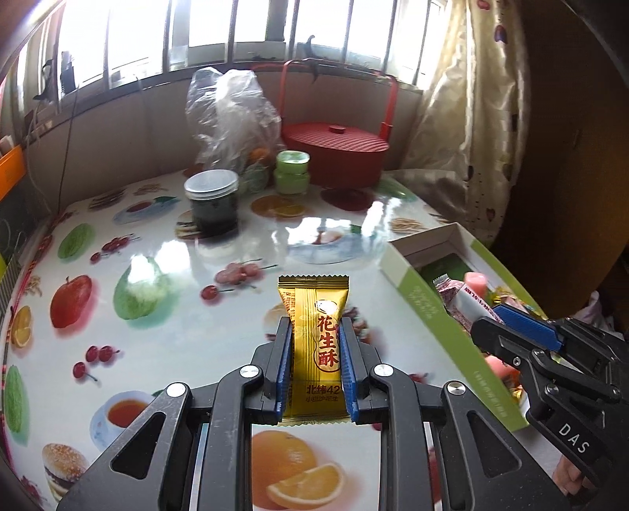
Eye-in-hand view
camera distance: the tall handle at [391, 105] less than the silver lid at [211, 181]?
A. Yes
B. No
B.
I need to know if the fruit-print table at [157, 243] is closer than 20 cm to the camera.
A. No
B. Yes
A.
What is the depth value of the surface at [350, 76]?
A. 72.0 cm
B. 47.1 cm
B.
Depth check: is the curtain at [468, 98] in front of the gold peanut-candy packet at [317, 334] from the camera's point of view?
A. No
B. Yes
A.
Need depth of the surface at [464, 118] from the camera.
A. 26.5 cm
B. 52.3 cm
B.
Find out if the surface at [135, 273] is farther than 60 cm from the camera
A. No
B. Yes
A.
